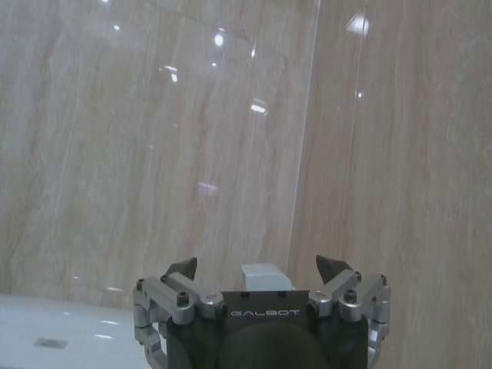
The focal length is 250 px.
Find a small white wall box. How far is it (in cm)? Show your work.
Position in the image: (265, 276)
Opposite edges: (244, 277), (287, 277)
Apparent size = 287 - 244 = 43 px
Real size ≈ 9.7 cm
Depth = focal length × real size / apparent size = 250 × 9.7 / 43 = 56.4 cm
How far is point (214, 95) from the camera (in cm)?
68.5
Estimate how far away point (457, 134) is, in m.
0.279
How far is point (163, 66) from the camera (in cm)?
65.9
